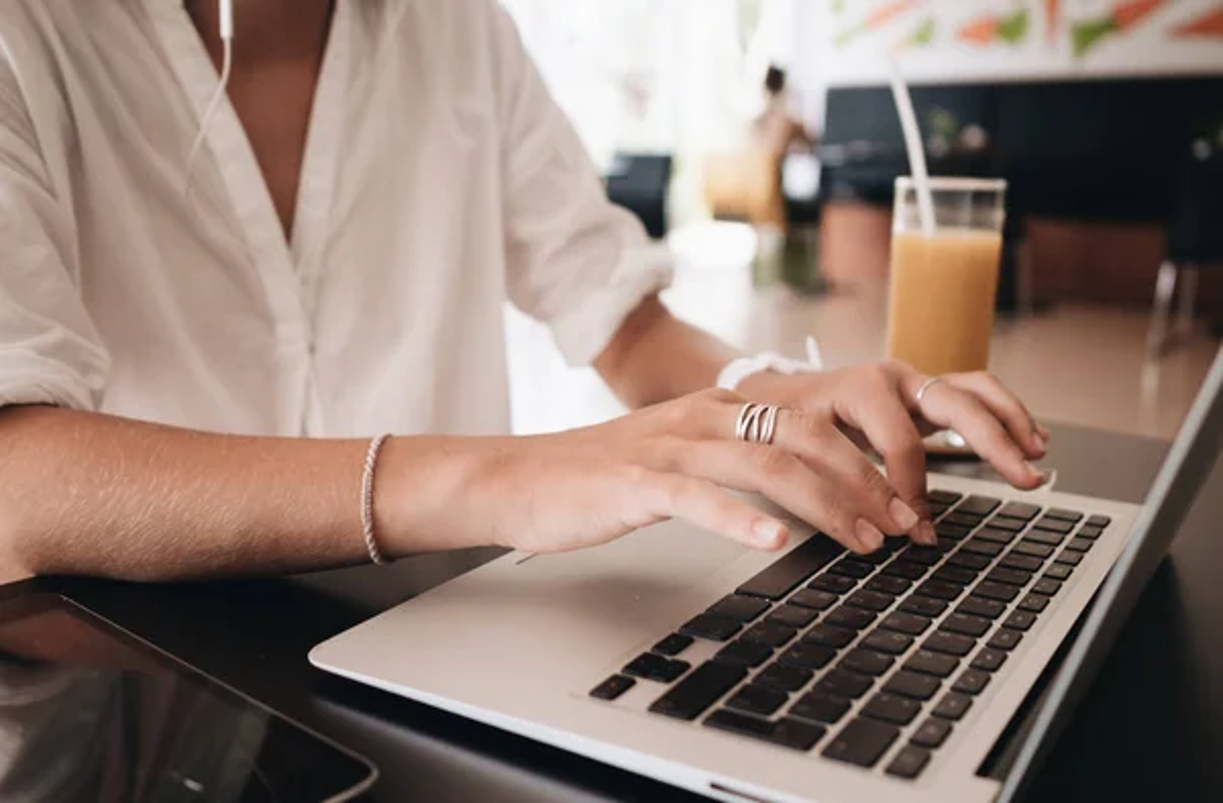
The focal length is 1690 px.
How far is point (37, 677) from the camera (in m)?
0.621
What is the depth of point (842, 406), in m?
0.841
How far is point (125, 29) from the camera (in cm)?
95.4
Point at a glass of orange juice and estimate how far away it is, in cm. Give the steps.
Pixel: (944, 274)
Opposite edges: (932, 376), (956, 178)
Apparent span = sqrt((956 - 932)^2 + (376 - 178)^2) = 199 px
Real span ≈ 12.5 cm
Distance = focal length * real span / apparent span = 1690 * 12.5 / 199 = 106.2 cm
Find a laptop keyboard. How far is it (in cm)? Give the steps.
Pixel: (869, 634)
Opposite edges: (592, 696), (1105, 524)
Apparent span = sqrt((1105 - 592)^2 + (696 - 524)^2) = 541 px
Real span ≈ 20.1 cm
Distance = focal length * real span / apparent span = 1690 * 20.1 / 541 = 62.8 cm
